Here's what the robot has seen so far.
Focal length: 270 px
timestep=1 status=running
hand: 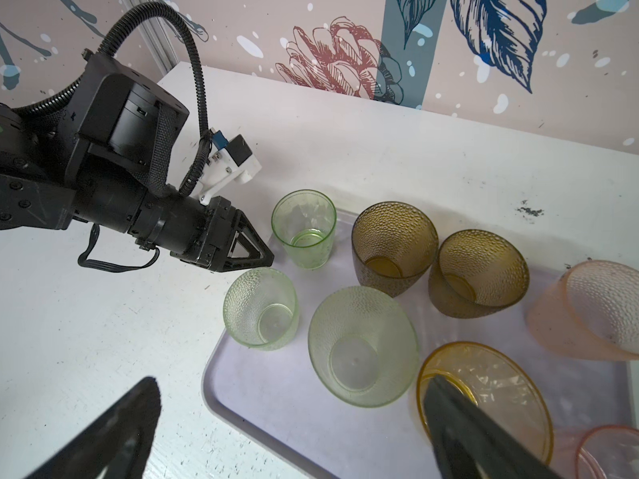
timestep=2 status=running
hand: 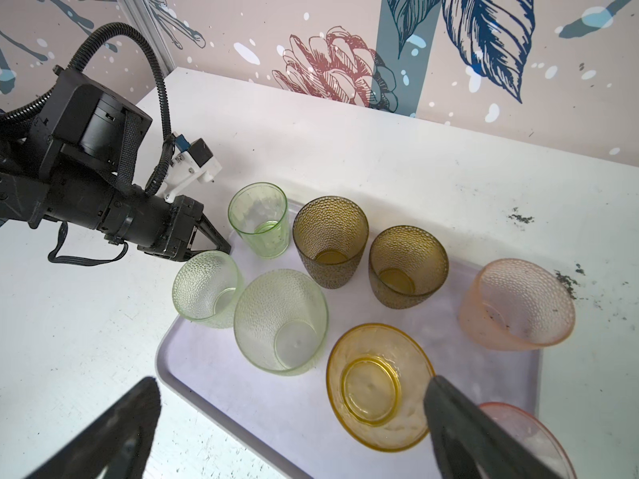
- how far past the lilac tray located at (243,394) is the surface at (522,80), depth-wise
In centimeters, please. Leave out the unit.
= 11.5
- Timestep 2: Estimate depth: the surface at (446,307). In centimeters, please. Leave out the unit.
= 33.0
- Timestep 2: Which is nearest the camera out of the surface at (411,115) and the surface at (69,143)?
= surface at (69,143)
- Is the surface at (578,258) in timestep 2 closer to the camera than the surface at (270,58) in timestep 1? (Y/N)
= Y
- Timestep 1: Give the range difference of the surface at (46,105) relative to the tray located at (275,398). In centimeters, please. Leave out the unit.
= -11.0
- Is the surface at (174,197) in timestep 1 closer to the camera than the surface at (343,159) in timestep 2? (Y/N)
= Y
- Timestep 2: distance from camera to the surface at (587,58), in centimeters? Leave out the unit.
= 36.8
